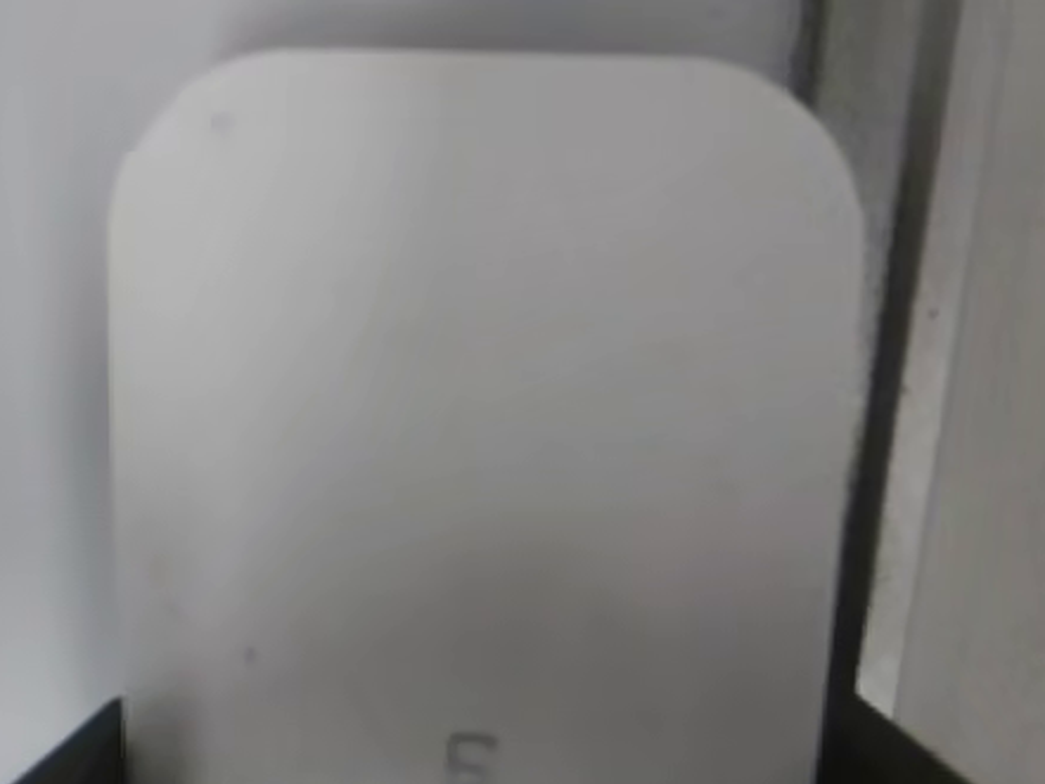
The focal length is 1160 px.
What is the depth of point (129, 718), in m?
0.102
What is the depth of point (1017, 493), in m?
0.138
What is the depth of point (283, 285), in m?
0.092
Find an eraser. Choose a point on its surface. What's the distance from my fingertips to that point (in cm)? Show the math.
Where the fingertips would meet: at (475, 769), depth ≈ 12.1 cm
Eraser: at (482, 545), depth ≈ 9.5 cm
Ahead = object depth - fingertip depth = 9.5 - 12.1 = -2.6 cm
Right of the fingertips ≈ 0.1 cm
Down from the fingertips ≈ -2.4 cm
Total distance = √(ahead² + right² + down²) = √((-2.6)² + 0.1² + (-2.4)²) = 3.5 cm
